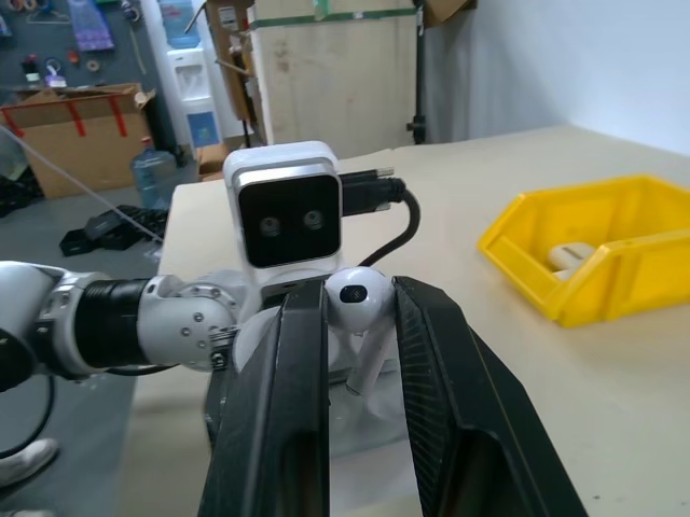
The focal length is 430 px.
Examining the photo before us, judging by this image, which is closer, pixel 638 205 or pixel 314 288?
pixel 314 288

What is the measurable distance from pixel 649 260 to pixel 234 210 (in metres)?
0.30

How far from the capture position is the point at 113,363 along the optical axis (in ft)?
0.81

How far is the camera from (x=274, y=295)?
179 mm

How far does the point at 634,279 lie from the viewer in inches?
12.16

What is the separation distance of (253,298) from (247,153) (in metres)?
0.06

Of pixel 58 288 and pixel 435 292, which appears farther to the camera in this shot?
pixel 58 288

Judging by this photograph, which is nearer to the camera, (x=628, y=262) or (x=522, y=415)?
(x=522, y=415)

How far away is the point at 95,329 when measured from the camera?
9.38 inches

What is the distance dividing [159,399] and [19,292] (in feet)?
0.39

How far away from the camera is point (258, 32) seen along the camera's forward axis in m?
1.11

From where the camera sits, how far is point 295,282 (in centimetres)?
17.6

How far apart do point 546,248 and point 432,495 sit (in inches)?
15.28

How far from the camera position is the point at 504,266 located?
0.37 metres

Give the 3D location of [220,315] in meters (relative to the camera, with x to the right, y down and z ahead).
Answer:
(-0.065, 0.033, 0.234)

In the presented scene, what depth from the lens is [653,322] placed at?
1.073 ft

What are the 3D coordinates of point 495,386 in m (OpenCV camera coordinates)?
(0.024, 0.020, 0.063)

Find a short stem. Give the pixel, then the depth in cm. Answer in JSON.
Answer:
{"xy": [372, 360], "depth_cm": 11.5}
